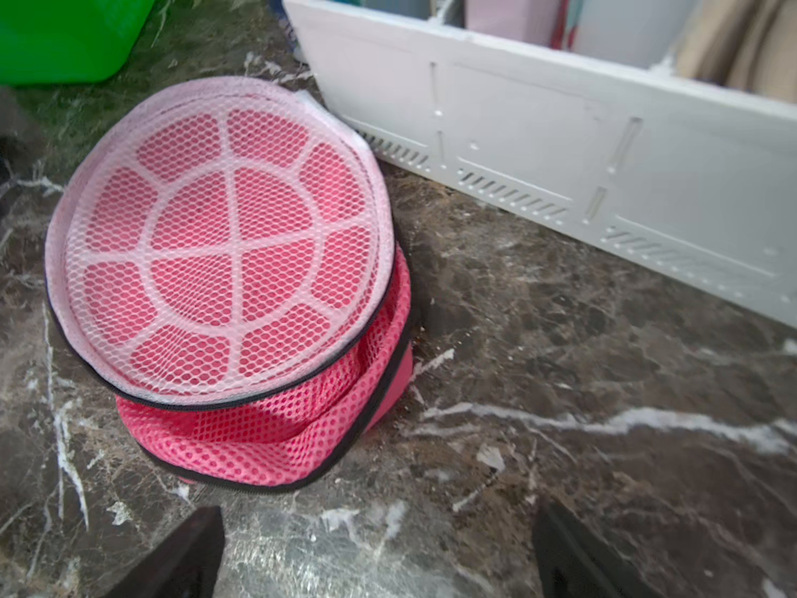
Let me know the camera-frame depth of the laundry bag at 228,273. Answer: Around 0.192 metres
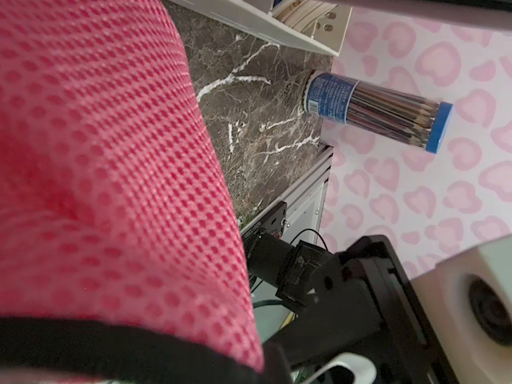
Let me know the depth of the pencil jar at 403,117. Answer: Around 0.505 metres
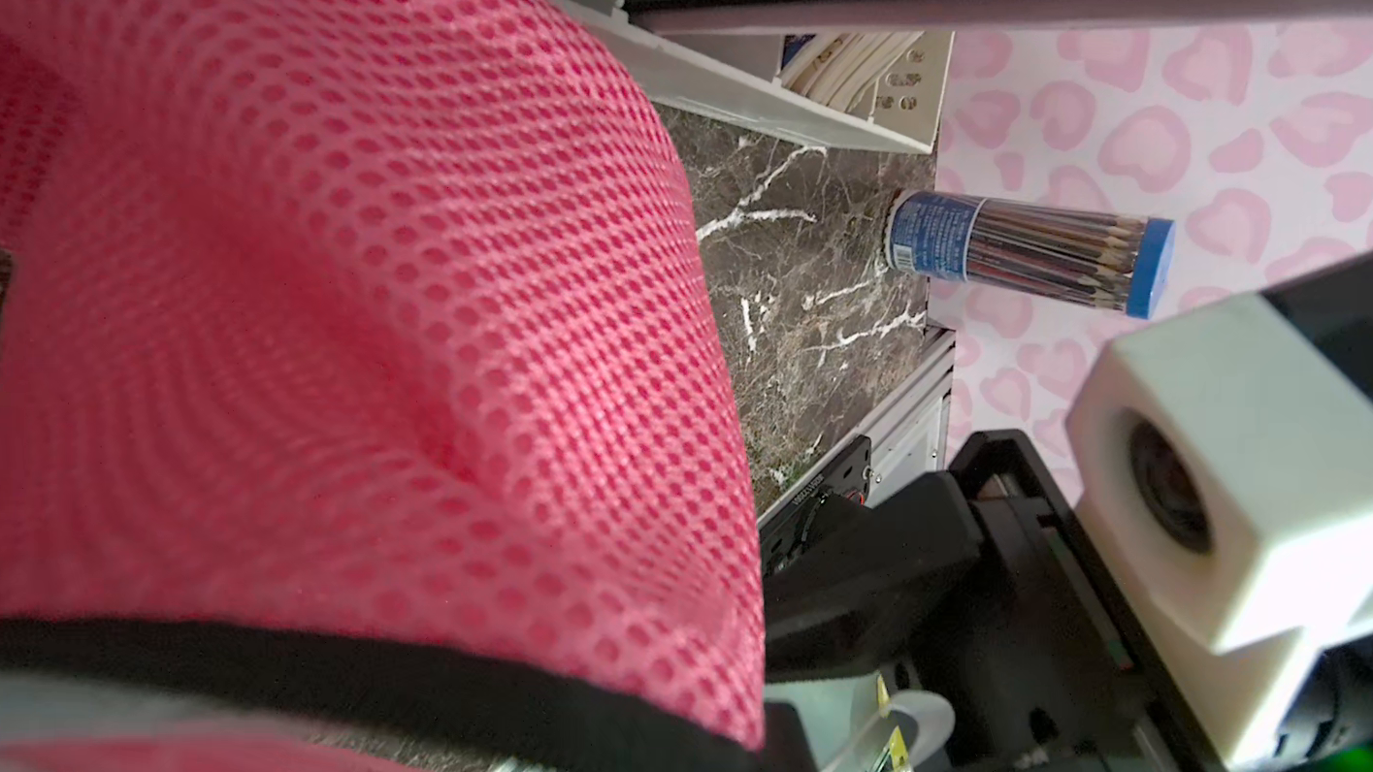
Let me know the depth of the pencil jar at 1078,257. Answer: Around 0.472 metres
